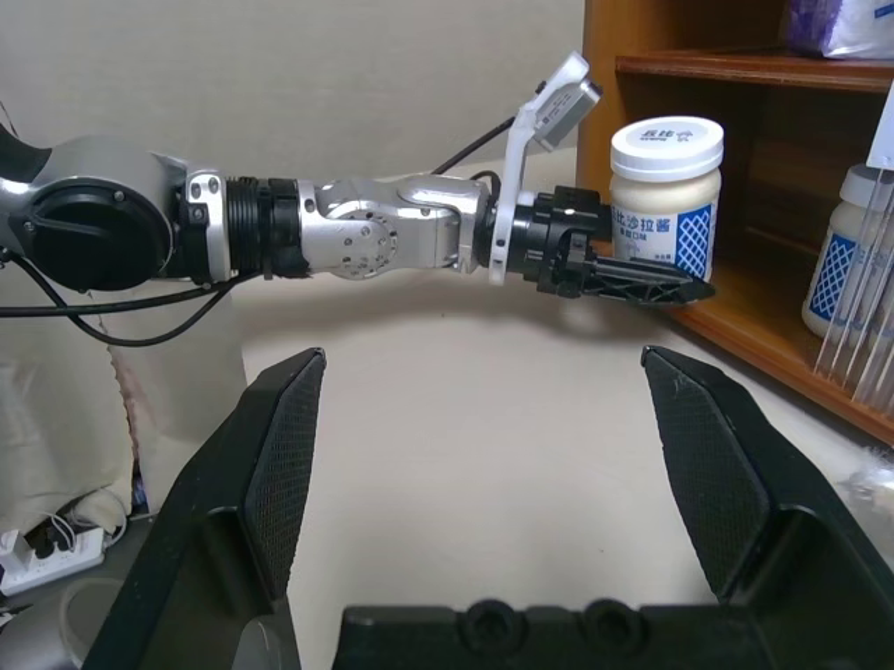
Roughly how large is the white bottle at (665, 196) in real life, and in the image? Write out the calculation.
True size ≈ 8.2 cm
Endpoints: (664, 261), (668, 118)
Size in the image = sqrt((668 - 664)^2 + (261 - 118)^2) = 143 px
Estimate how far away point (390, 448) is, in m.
0.294
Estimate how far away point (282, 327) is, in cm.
40.4
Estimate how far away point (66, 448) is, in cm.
107.4
